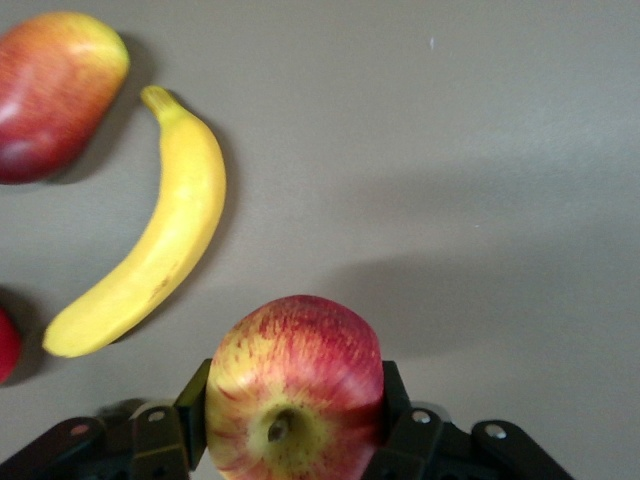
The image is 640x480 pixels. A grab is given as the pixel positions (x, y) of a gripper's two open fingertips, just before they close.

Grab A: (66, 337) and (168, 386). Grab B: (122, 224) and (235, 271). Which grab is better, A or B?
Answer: B

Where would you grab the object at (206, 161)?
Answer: [[137, 229], [221, 264]]

